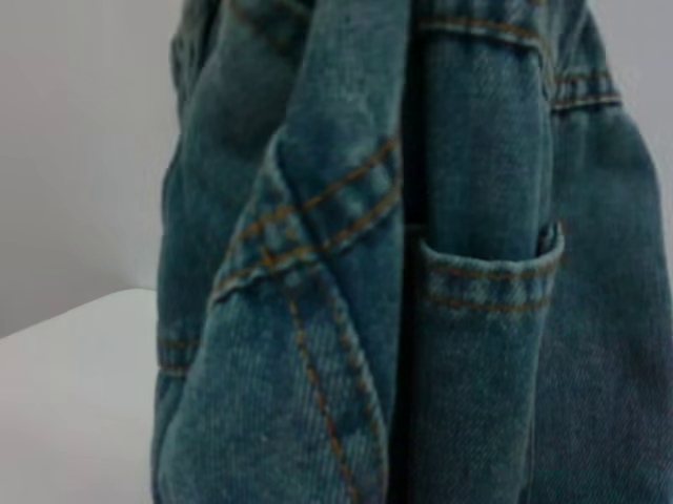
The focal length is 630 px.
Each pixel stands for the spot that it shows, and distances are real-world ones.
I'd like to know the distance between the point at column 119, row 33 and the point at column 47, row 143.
about 13.0 cm
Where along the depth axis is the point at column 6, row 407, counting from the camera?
about 46.9 cm
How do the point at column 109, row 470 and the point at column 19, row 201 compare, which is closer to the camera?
the point at column 109, row 470
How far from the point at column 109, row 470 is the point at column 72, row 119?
about 36.5 cm
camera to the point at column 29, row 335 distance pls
about 61.4 cm
